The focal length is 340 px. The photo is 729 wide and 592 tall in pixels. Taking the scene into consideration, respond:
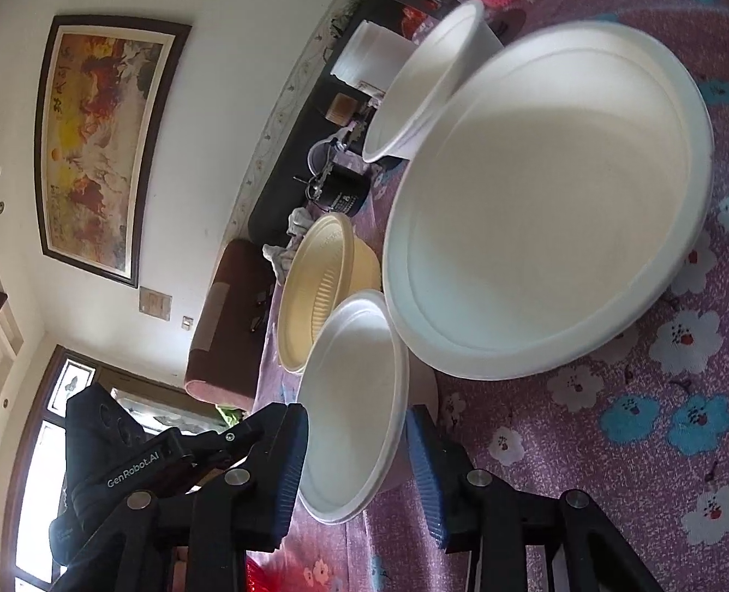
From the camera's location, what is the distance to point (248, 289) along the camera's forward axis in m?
1.718

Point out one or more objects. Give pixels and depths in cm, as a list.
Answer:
- dark sofa (229, 321): 154.0 cm
- cream bowl (316, 288): 35.9 cm
- small white bowl (353, 402): 22.0 cm
- big white bowl (550, 195): 14.2 cm

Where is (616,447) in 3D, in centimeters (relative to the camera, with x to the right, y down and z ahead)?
(8.6, 4.8, 8.0)

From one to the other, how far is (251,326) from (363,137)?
1407 millimetres

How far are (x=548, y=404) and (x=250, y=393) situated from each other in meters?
1.472

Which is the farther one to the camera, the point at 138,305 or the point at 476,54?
the point at 138,305

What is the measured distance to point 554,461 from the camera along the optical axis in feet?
0.327

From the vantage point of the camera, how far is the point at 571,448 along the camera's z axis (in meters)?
0.096

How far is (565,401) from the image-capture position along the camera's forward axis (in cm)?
10.7

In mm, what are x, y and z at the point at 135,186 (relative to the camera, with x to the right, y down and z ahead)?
(-1389, -710, 1625)

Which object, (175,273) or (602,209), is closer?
(602,209)

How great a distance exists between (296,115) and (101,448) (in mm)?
1715

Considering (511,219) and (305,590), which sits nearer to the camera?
(511,219)

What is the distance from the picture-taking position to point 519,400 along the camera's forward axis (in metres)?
0.127

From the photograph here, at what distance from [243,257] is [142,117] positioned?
1.063 meters

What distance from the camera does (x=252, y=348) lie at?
59.68 inches

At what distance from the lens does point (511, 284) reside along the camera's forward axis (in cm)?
14.4

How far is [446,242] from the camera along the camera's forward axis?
0.532 feet
